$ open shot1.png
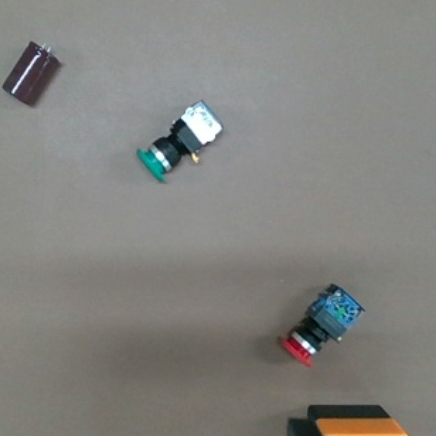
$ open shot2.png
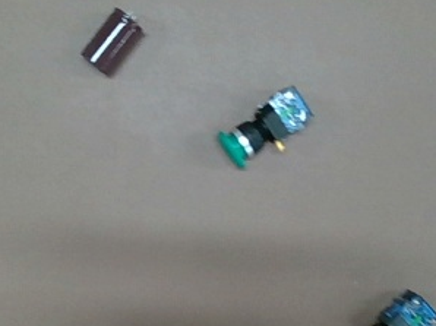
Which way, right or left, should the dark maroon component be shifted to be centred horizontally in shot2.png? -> Right.
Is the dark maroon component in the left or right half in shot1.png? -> Left.
